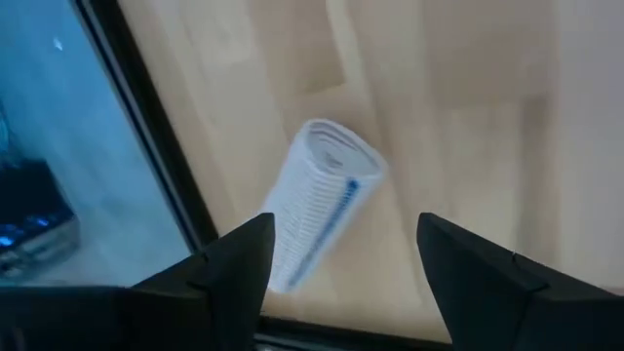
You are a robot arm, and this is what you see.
Of the spot at (262, 144) and the spot at (540, 259), which lies nearer to the camera?

The spot at (540, 259)

Who's farther from the camera here, the spot at (362, 65) or the spot at (129, 84)?

The spot at (129, 84)

Given 6 cm, is the spot at (382, 62) nearer the camera than that?

No

What's the range from the camera to the spot at (513, 259) in cm? A rough figure will do.

Roughly 7 cm

How far off is the spot at (336, 117) from whoever took this picture in cm? A rough figure will do.

Roughly 17 cm

Distance of the spot at (382, 62) relative to the spot at (129, 84) in cm? A rough figure will do.

Roughly 17 cm

